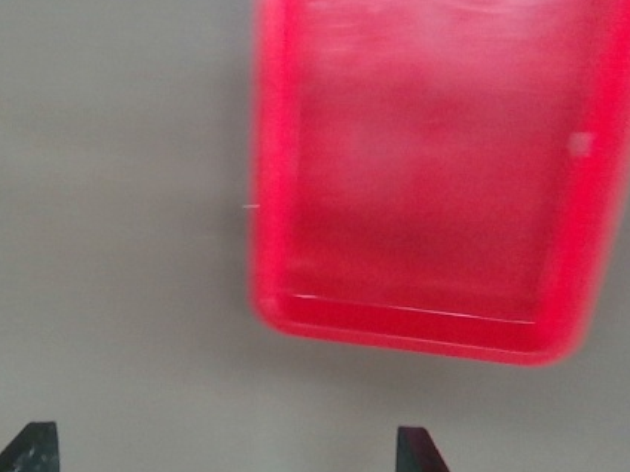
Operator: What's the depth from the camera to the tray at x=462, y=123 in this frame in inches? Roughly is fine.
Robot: 18
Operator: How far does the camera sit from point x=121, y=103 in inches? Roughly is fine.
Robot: 19
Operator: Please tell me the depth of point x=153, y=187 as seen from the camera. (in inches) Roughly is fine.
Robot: 20
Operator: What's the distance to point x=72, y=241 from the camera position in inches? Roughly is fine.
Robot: 21
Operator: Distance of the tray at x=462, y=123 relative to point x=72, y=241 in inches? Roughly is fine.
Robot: 14
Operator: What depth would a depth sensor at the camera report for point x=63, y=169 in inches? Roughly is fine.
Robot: 20
